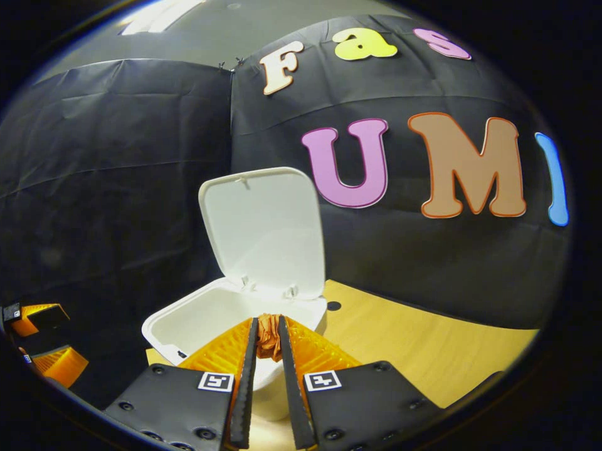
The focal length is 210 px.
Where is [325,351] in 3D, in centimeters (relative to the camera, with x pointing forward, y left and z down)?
(9.1, -1.6, 7.5)

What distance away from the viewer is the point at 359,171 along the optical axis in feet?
1.95

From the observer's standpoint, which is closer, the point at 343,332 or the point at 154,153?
the point at 343,332

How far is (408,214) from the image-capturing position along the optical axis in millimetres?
528

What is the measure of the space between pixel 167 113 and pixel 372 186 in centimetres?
97.8

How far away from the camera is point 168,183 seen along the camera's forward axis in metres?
0.82

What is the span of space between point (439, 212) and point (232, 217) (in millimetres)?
510

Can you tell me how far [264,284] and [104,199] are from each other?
0.91 meters

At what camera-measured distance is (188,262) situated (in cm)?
95.2

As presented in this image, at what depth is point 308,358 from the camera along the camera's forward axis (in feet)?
0.28

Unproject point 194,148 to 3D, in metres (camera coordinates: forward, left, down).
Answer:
(0.798, 0.469, -0.421)

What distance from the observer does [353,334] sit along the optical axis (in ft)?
1.44

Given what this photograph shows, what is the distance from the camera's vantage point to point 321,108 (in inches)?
23.08

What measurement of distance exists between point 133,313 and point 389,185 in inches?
51.31

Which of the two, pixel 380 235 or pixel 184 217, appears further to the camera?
pixel 184 217

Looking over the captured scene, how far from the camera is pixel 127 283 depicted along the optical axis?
0.70 m

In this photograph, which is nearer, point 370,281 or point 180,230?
point 370,281
